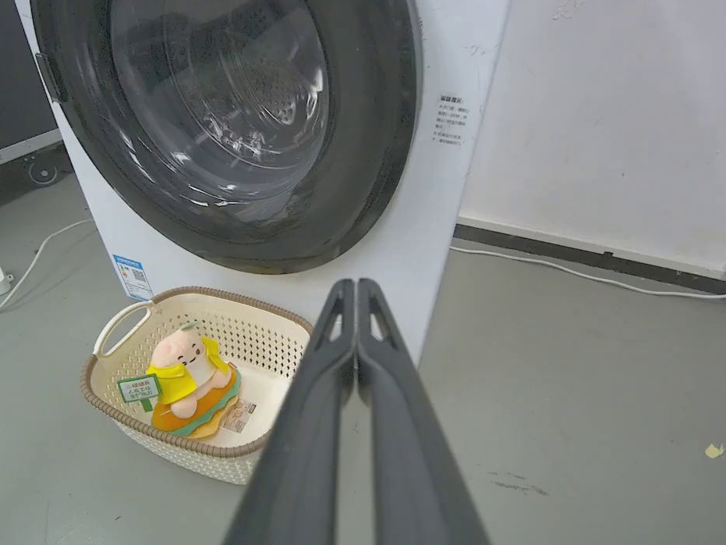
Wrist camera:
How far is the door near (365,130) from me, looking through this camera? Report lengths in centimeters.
37.7 centimeters
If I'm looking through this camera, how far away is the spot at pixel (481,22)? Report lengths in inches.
13.0 inches
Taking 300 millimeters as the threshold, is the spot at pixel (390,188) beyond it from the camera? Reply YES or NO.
YES
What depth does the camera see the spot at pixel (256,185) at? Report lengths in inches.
20.8 inches
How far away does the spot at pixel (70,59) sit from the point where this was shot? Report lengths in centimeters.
45.4 centimeters
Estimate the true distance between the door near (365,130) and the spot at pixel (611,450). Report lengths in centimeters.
64.2 centimeters
